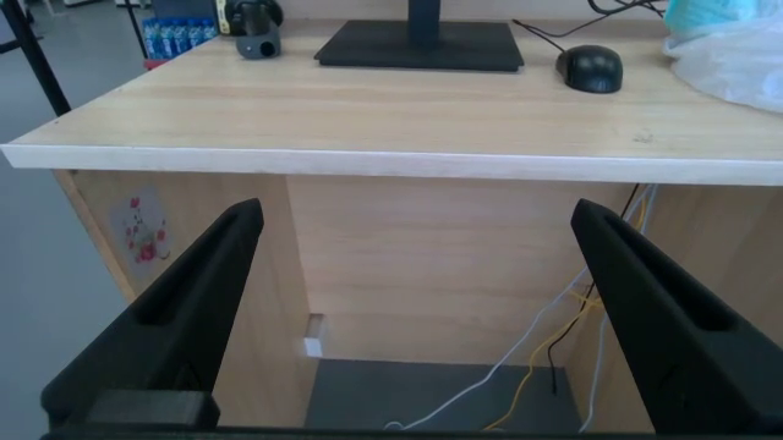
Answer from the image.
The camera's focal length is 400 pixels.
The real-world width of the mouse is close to 6 centimeters.
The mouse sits 37 centimeters from the camera.
